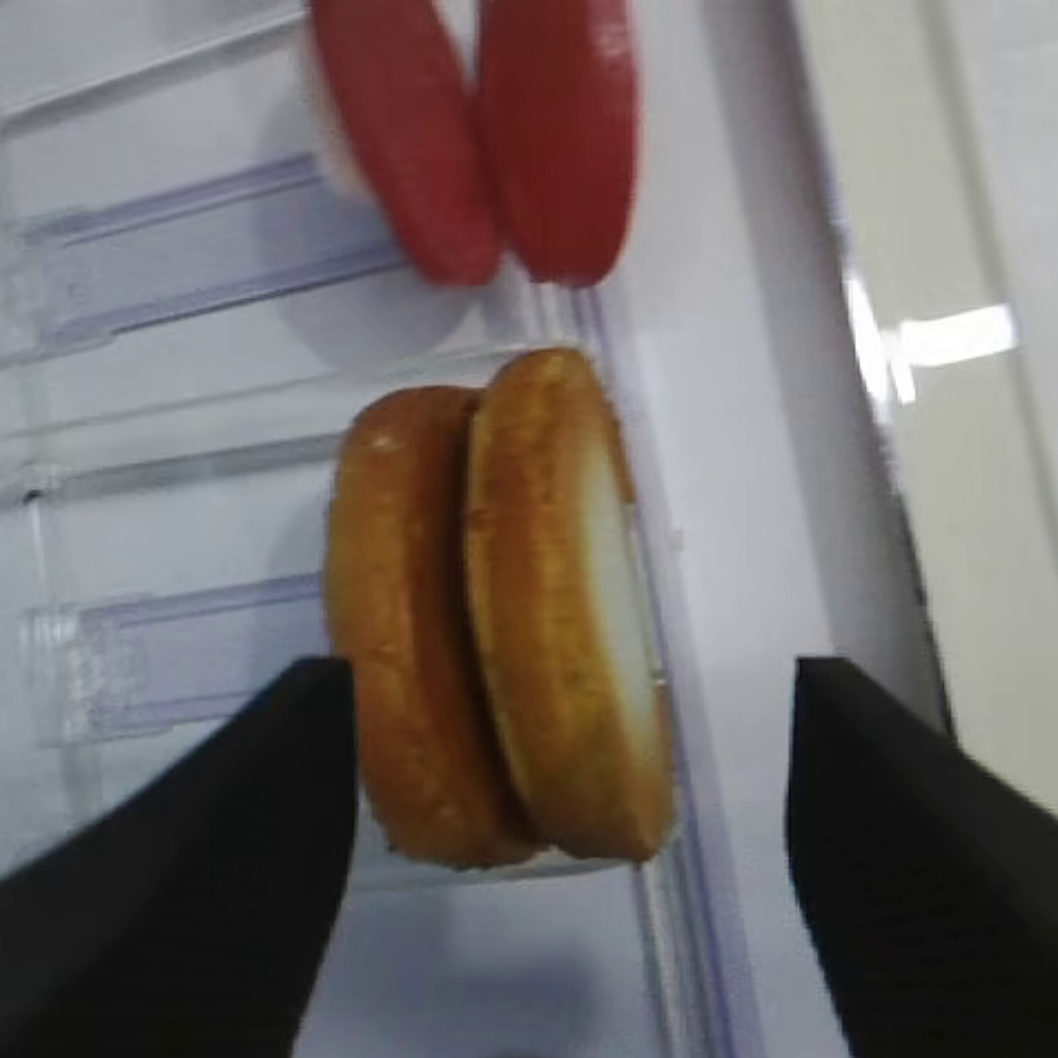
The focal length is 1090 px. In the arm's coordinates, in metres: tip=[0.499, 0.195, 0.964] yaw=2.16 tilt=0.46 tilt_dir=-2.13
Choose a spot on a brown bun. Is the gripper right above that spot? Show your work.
Brown bun: at (553, 580)
Where the gripper would land: (648, 664)
Offset right in the picture ≈ -0.012 m
Offset up in the picture ≈ 0.015 m
Picture right, in the arm's axes = (cos(yaw), sin(yaw)) = (cos(2.16), sin(2.16)) = (-0.556, 0.831)
Picture up, in the arm's axes = (-sin(yaw), cos(yaw)) = (-0.831, -0.556)
Move = offset right * picture right + offset up * picture up = -0.012 * (-0.556, 0.831) + 0.015 * (-0.831, -0.556) = (-0.006, -0.018) m
Target = tip + move = (0.499, 0.195) + (-0.006, -0.018) = (0.493, 0.177) m
Distance to move = sqrt((-0.006)^2 + (-0.018)^2) = 0.019 m
Lined up (within 0.02 m)? 0.019 < 0.02, so yes
